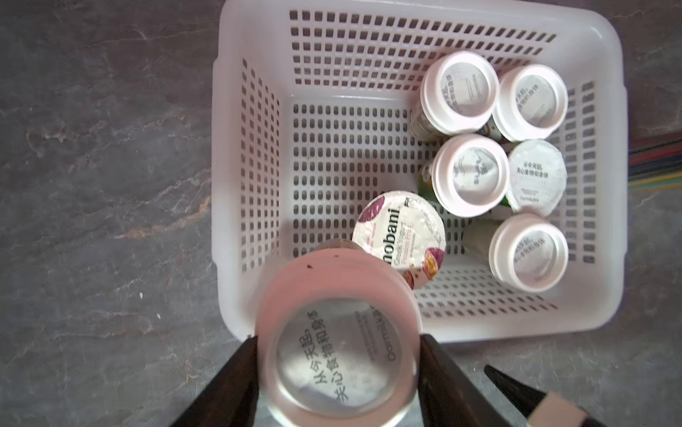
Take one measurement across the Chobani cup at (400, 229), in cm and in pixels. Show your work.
True span ≈ 9.5 cm
Endpoints: (367, 204), (442, 261)
Span in the image = √((442 − 367)² + (261 − 204)²) = 94 px
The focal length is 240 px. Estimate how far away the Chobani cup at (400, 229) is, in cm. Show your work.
Depth = focal length × true span / span in the image = 240 × 9.5 / 94 = 24.3 cm
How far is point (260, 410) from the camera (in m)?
0.28
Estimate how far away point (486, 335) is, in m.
0.20
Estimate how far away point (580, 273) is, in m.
0.24
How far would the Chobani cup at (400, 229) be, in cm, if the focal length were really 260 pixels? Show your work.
Depth = focal length × true span / span in the image = 260 × 9.5 / 94 = 26.3 cm
